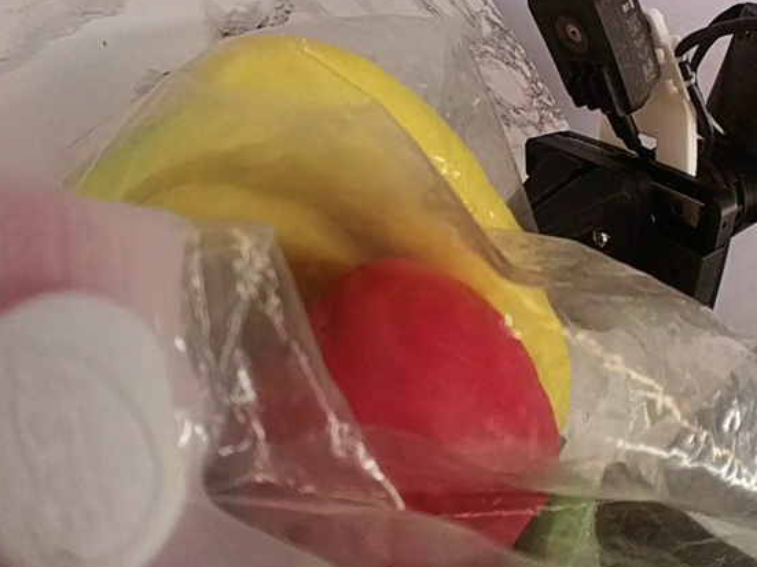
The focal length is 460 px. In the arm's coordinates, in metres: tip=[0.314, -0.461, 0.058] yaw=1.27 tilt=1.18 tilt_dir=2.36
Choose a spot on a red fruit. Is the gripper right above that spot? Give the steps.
Red fruit: at (415, 323)
Going straight down, the gripper lands at: (297, 494)
Offset right in the picture ≈ -0.022 m (measured parallel to the ground, though from here the point appears right of the landing spot)
Offset up in the picture ≈ 0.030 m
Picture right, in the arm's axes = (cos(yaw), sin(yaw)) = (cos(1.27), sin(1.27)) = (0.296, 0.955)
Picture up, in the arm's axes = (-sin(yaw), cos(yaw)) = (-0.955, 0.296)
Move = offset right × picture right + offset up × picture up = -0.022 × (0.296, 0.955) + 0.030 × (-0.955, 0.296) = (-0.035, -0.012) m
Target = tip + move = (0.314, -0.461) + (-0.035, -0.012) = (0.279, -0.473) m
Distance to move = √((-0.035)² + (-0.012)²) = 0.037 m
Lined up (within 0.02 m)? 0.037 ≥ 0.02, so no
